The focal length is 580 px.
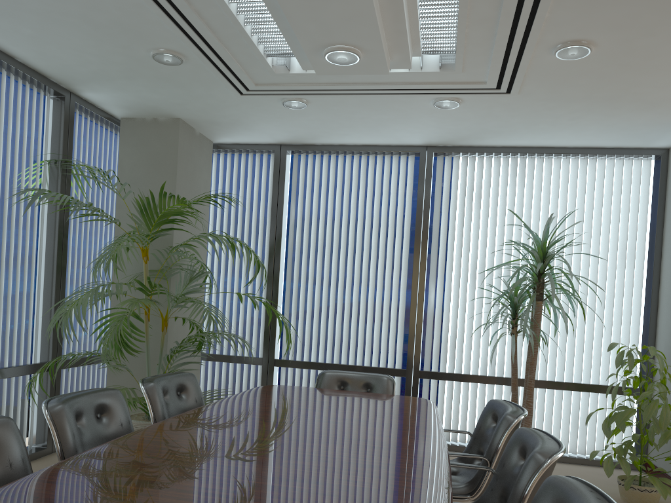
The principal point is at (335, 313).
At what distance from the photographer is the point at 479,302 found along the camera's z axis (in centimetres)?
582

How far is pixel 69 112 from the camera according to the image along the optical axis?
4.82m

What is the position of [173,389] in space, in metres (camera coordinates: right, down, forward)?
(-1.10, 0.52, 3.91)

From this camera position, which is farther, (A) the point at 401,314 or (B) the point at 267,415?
(A) the point at 401,314

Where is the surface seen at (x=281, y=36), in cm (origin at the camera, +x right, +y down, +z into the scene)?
(-35, -177, 370)

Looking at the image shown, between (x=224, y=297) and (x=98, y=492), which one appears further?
(x=224, y=297)

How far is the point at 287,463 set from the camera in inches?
93.0

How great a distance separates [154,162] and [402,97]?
7.96 ft

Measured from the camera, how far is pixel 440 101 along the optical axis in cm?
447

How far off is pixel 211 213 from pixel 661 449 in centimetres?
498

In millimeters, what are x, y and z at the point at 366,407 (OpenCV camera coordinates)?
(203, 613, 3763)

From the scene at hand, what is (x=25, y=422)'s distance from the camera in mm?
4697

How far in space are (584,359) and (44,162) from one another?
17.0ft

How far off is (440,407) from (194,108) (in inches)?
145

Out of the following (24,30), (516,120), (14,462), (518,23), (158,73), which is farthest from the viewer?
(516,120)

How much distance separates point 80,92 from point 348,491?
4.31m

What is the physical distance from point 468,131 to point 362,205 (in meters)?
1.32

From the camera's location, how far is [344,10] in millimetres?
2847

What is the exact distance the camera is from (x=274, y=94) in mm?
4578

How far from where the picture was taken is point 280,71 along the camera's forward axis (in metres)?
4.13

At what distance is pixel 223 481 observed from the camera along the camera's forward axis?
2.08 metres

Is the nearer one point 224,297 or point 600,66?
point 600,66

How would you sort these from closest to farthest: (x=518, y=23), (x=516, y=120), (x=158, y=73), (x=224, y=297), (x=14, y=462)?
1. (x=14, y=462)
2. (x=518, y=23)
3. (x=158, y=73)
4. (x=516, y=120)
5. (x=224, y=297)
